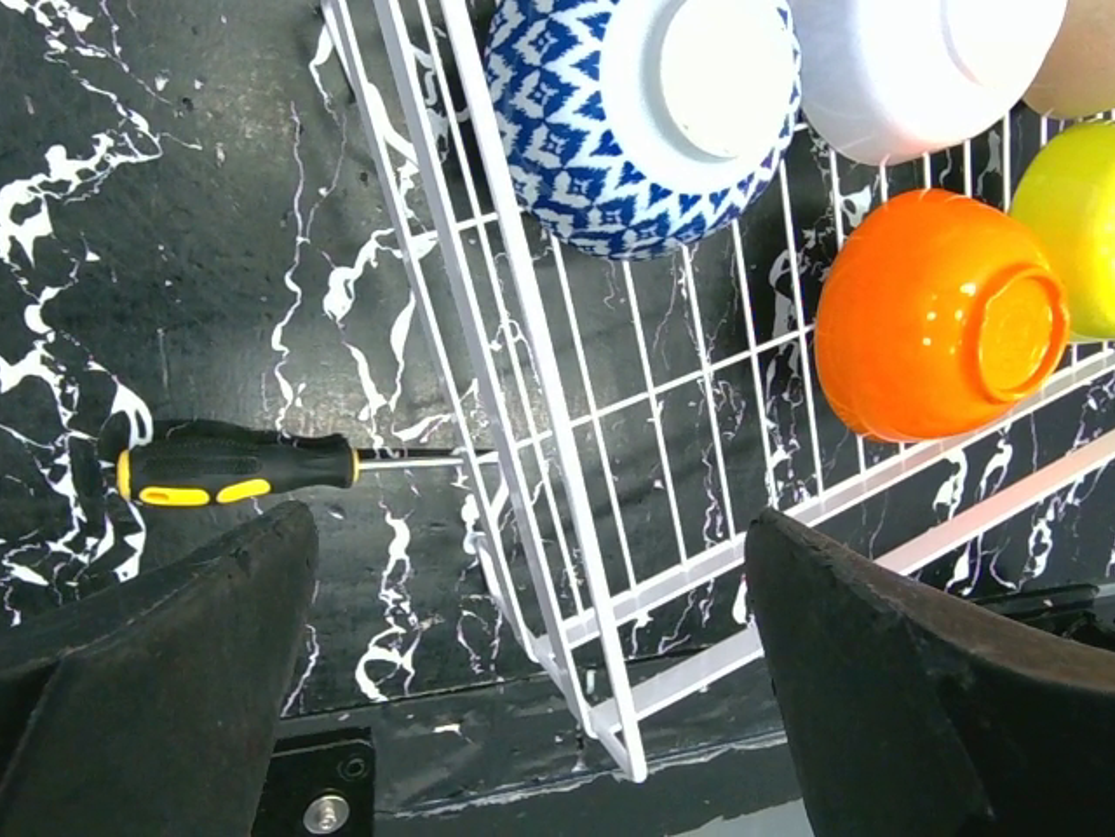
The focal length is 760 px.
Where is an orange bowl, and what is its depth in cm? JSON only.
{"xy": [941, 321], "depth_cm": 29.6}
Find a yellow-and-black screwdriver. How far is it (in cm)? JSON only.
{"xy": [213, 462], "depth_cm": 27.0}
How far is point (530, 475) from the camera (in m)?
0.345
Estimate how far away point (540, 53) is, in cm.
22.6
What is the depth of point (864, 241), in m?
0.316
